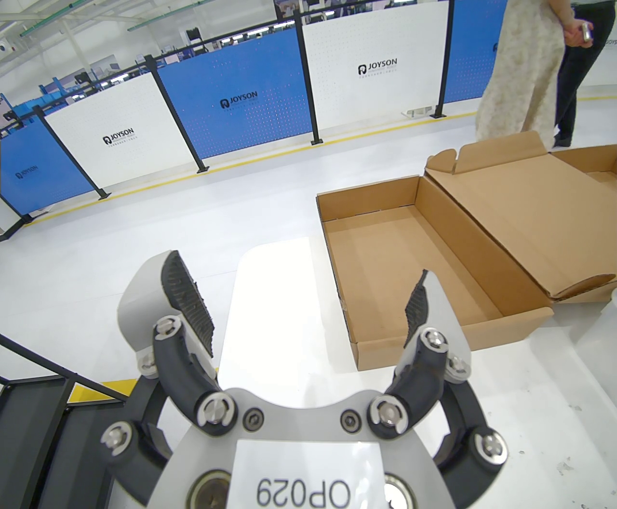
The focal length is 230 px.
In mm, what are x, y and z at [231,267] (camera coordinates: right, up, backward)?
(-436, -53, -1481)

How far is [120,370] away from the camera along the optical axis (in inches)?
44.30

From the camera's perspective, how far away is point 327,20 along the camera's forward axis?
1.976 meters

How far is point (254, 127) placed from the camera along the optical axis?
2.511 m

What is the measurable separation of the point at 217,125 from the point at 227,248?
164.9 cm

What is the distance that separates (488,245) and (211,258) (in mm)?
1532

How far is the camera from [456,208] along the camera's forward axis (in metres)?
0.359

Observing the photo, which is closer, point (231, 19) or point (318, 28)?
point (318, 28)

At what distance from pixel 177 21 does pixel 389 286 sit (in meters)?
4.375

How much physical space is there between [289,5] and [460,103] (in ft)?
7.391

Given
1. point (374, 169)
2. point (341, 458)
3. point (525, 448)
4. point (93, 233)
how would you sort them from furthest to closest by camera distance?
point (93, 233) > point (374, 169) > point (525, 448) > point (341, 458)

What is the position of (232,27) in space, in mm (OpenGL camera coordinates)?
(-897, 3096, -2887)

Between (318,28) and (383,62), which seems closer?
(318,28)

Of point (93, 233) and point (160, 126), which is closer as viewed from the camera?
point (93, 233)

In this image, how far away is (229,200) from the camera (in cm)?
206.9

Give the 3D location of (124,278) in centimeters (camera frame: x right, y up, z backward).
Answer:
(-125.5, -14.1, -161.1)

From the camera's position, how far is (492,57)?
2.169 m

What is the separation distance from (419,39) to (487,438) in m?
3.186

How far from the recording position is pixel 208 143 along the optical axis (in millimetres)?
2561

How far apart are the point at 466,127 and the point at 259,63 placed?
214.4cm

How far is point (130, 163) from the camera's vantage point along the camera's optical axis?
8.430 feet

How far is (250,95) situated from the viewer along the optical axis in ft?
7.539

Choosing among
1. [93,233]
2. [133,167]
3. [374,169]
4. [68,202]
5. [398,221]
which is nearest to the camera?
[398,221]
